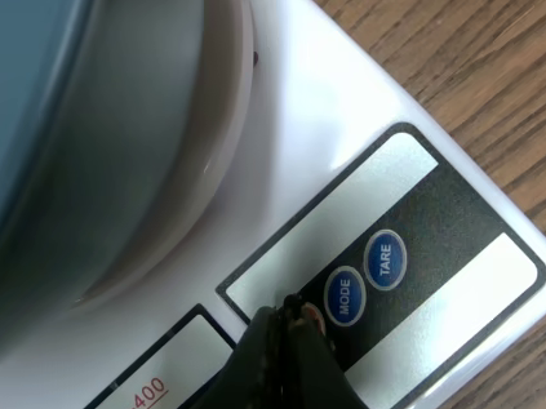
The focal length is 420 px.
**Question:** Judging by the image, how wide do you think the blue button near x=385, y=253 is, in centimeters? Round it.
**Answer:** About 1 centimetre.

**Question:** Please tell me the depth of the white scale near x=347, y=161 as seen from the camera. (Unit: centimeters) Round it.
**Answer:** About 11 centimetres.

